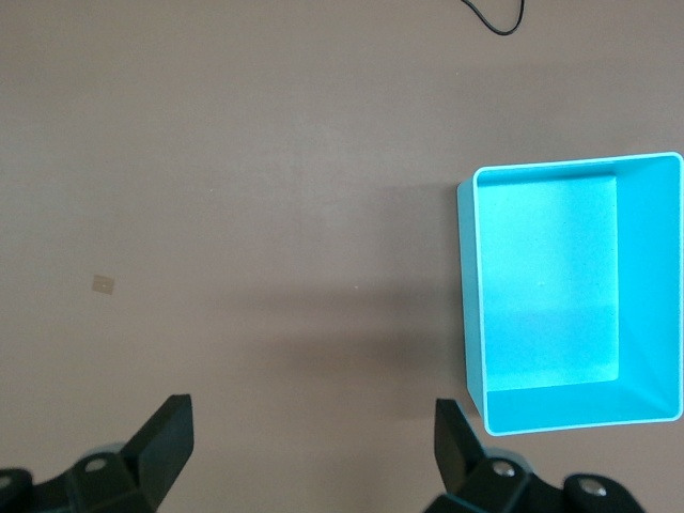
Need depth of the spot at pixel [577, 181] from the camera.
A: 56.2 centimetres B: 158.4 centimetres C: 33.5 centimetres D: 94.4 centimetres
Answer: A
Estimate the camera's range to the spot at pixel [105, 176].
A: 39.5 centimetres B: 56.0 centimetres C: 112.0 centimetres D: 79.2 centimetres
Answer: B
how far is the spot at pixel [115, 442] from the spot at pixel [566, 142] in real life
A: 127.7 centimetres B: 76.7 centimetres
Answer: B
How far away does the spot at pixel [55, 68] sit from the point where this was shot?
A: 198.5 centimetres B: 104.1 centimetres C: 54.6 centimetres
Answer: C
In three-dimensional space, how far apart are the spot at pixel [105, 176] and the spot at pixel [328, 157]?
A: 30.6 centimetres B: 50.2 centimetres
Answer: A
